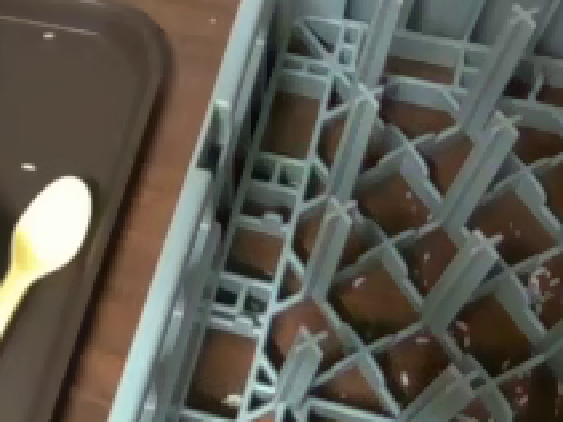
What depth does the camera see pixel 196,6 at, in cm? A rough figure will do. About 49 centimeters
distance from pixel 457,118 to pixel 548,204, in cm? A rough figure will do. About 6 centimeters
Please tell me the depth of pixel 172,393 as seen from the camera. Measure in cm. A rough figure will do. About 35 centimeters
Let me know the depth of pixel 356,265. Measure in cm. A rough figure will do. About 42 centimeters
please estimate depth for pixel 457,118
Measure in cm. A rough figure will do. About 45 centimeters
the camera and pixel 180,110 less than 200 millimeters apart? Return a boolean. False
